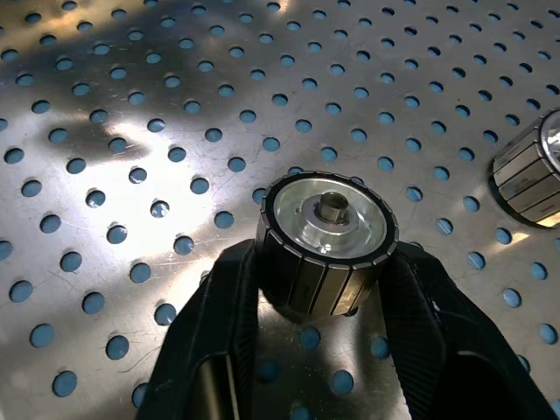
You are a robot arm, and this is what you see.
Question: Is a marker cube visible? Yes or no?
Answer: no

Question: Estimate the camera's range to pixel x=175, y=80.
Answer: Maybe 133 mm.

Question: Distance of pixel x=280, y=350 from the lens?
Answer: Depth: 96 mm.

